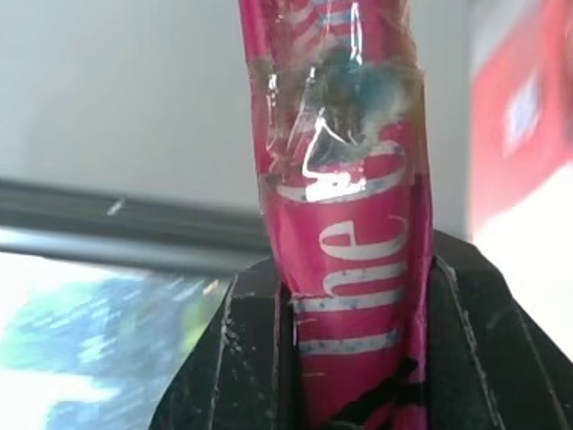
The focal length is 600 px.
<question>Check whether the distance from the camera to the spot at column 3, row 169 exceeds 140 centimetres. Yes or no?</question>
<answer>No.</answer>
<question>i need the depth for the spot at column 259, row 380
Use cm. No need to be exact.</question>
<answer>6 centimetres.</answer>
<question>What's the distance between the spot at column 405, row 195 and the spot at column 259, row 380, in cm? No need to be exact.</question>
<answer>3 centimetres.</answer>
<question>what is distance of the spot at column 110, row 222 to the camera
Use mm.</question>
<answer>852 millimetres.</answer>
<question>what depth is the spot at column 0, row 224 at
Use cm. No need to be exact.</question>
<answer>84 centimetres.</answer>
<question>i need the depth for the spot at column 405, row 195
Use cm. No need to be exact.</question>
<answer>7 centimetres.</answer>
